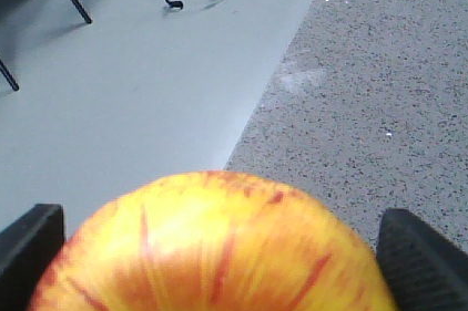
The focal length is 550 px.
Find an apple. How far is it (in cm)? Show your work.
Position in the image: (210, 281)
Edge pixels: (39, 282), (384, 282)
Apparent size = 384 - 39 = 345 px
Physical size ≈ 5.9 cm
Depth = focal length * physical size / apparent size = 550 * 5.9 / 345 = 9.4 cm
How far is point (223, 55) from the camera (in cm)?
176.9
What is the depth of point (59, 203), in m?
1.476
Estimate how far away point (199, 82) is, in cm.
170.8
